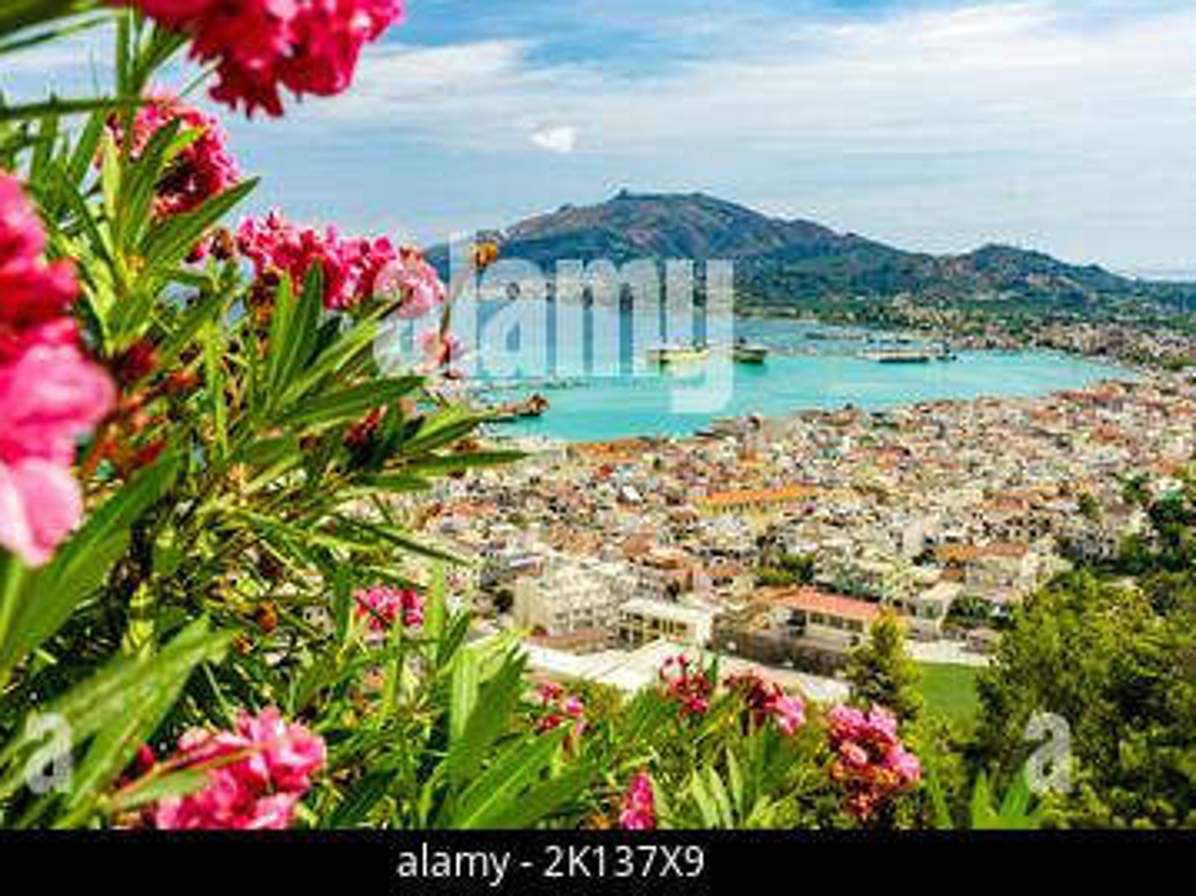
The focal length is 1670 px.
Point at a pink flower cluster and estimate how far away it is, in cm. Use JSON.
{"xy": [341, 264], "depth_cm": 108.7}
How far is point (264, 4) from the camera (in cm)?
89.4
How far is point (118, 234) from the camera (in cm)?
102.8
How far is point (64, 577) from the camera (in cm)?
91.3
